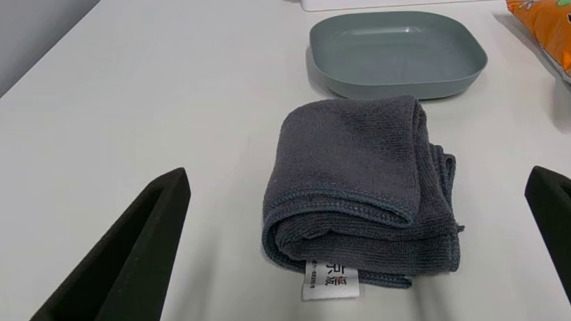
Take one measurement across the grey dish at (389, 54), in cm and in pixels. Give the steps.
True size ≈ 13.7 cm
Edges: (312, 55), (486, 55)
Size in pixels = 486 − 312 = 174 px
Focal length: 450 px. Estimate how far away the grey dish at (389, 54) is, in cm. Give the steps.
Distance = focal length × true size ÷ size in pixels = 450 × 13.7 ÷ 174 = 35.4 cm
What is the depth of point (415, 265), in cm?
20.5
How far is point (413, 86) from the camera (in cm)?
32.1
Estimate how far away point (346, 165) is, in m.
0.208
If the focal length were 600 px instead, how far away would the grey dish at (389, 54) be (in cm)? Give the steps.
Distance = focal length × true size ÷ size in pixels = 600 × 13.7 ÷ 174 = 47.2 cm
